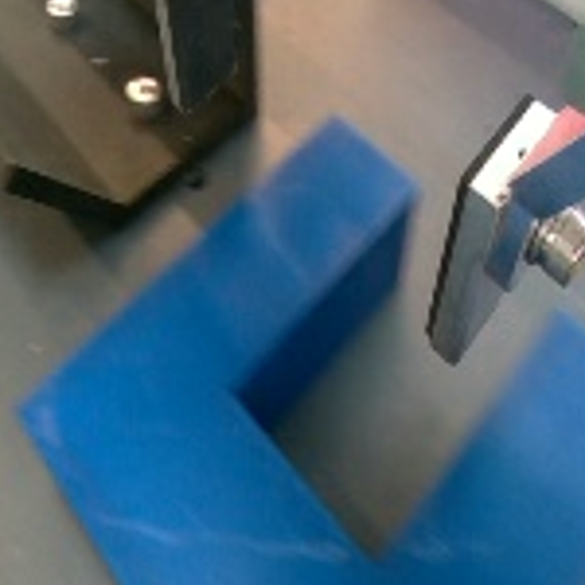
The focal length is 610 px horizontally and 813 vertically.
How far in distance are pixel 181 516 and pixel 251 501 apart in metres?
0.01

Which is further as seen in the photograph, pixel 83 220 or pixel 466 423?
pixel 83 220

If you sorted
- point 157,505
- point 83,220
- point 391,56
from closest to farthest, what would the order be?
point 157,505, point 83,220, point 391,56

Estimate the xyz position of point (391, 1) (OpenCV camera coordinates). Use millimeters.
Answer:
(40, -87, 244)

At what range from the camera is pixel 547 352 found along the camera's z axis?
0.13 meters

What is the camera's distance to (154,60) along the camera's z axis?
21.5 centimetres

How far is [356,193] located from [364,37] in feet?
0.31

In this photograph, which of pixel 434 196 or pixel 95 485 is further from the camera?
pixel 434 196

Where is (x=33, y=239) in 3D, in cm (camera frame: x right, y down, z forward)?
(-8.0, -1.2, 18.7)

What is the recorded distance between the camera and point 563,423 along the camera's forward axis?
0.13 m

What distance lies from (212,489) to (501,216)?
0.07m

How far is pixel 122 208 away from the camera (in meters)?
0.18

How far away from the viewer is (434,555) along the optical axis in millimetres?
113

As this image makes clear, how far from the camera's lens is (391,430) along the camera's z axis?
158 millimetres

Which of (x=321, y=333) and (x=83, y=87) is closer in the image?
(x=321, y=333)

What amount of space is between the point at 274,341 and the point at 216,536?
35 millimetres

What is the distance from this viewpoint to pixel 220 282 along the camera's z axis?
0.466 feet

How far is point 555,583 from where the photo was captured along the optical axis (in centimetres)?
11.1

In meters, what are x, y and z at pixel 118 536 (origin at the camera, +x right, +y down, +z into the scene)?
(-0.033, 0.035, 0.114)

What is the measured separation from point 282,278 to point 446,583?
0.201 feet

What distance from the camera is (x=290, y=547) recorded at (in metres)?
0.11

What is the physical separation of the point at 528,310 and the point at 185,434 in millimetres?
105

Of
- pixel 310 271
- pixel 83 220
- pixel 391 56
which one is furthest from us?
pixel 391 56
